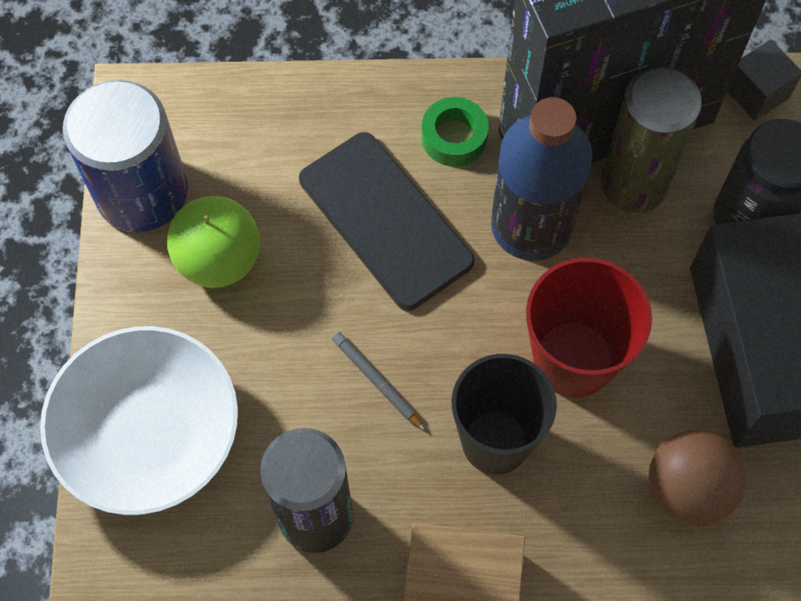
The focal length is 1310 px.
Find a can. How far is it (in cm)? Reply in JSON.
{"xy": [127, 155], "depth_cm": 92.5}
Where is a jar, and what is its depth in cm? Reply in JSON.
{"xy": [763, 175], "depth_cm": 92.1}
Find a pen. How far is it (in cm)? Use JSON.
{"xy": [376, 379], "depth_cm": 96.7}
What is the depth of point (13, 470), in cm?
189.0
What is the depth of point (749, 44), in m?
2.163
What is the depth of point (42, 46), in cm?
216.7
